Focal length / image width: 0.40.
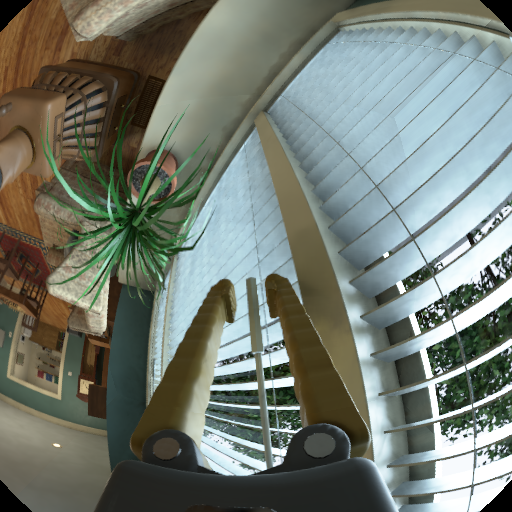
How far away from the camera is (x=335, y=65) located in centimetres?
32.0

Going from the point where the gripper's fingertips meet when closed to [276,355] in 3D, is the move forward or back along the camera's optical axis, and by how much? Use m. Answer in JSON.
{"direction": "forward", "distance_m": 0.037}

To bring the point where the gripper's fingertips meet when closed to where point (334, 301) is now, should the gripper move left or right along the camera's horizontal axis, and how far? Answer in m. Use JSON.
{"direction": "right", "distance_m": 0.083}

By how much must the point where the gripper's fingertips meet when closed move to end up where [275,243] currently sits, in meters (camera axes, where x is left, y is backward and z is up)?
(-0.041, -0.139, 0.067)

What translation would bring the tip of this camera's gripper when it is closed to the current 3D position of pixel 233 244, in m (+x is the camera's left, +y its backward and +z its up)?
(0.048, -0.257, 0.072)

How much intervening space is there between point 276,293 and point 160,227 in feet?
1.894

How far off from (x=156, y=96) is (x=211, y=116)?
60.9cm

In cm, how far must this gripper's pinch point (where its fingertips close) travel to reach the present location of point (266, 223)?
19.0

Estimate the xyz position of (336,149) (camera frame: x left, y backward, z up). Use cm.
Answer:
(-12.2, -26.6, 16.2)

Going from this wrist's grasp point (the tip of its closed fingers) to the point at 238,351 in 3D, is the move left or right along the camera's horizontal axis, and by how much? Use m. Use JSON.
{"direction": "left", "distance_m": 0.029}

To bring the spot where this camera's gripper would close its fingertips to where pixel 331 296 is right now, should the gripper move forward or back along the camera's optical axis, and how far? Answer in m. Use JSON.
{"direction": "back", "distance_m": 0.037}

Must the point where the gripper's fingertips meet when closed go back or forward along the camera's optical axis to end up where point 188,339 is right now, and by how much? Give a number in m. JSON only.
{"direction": "back", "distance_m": 0.113}

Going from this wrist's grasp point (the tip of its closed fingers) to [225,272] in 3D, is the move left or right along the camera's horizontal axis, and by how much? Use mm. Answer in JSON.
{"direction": "left", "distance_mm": 70}

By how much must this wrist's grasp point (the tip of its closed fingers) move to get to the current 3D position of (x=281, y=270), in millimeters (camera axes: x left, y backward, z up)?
(-44, -76, 22)

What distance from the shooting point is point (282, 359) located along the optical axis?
0.910 ft

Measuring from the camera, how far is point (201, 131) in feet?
2.390

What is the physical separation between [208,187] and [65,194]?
99.1 cm

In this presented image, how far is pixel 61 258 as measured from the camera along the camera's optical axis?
3.616ft

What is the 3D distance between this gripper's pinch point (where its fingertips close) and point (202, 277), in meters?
0.466

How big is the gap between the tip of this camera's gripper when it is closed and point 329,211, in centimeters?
15.4
